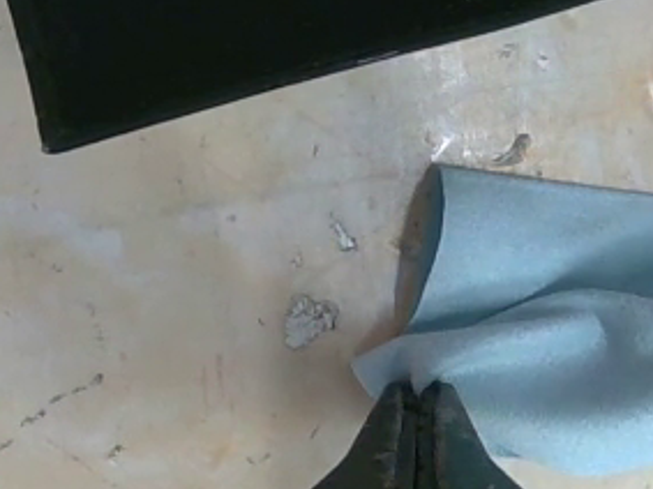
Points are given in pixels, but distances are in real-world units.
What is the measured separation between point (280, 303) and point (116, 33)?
0.173 feet

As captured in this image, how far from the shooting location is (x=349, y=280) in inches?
5.68

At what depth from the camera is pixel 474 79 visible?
142 millimetres

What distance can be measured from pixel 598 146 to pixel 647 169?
0.035 feet

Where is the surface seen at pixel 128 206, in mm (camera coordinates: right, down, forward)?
(-28, -5, 135)

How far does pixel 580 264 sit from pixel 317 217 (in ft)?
0.15

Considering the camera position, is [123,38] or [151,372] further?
[151,372]

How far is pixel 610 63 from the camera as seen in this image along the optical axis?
146 millimetres

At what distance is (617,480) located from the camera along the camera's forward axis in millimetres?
165

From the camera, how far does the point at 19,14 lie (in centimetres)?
11.0

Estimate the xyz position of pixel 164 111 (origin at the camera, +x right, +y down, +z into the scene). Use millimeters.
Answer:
(-17, -14, 98)

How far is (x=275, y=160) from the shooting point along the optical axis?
138 millimetres

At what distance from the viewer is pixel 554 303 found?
14.4 centimetres

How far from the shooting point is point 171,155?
0.13m

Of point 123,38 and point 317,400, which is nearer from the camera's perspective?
point 123,38

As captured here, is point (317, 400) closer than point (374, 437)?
No

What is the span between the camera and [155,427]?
0.14m

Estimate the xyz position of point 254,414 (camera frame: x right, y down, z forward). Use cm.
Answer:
(-1.1, 2.7, 14.6)

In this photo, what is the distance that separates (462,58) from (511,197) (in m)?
0.02
